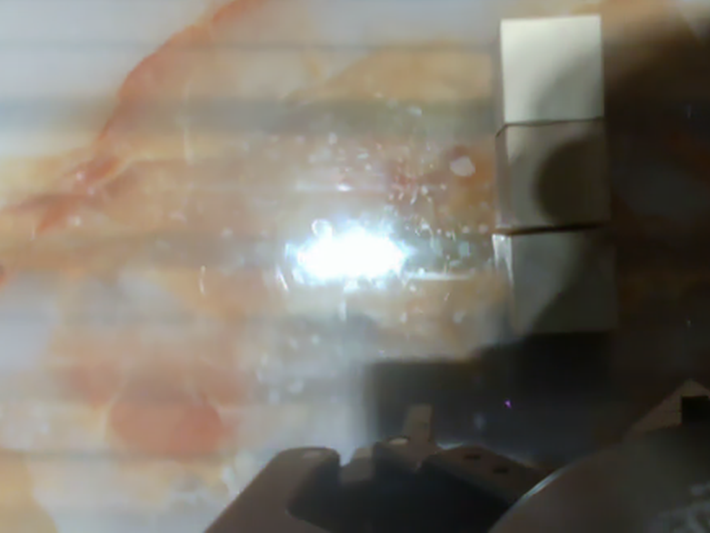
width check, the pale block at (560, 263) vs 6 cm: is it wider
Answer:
No.
